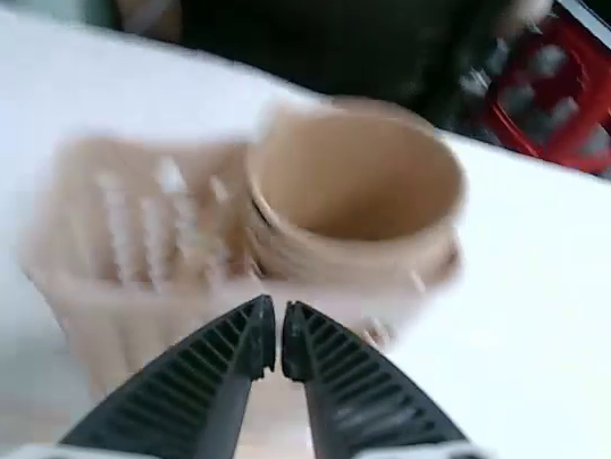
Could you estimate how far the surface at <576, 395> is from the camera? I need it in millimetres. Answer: 358 mm
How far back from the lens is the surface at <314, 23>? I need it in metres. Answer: 0.563 m
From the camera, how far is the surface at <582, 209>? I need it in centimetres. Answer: 44.5 cm
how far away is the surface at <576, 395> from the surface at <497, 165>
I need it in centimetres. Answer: 19.7 cm
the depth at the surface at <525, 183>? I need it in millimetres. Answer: 452 mm
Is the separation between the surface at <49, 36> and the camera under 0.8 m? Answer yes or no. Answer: yes
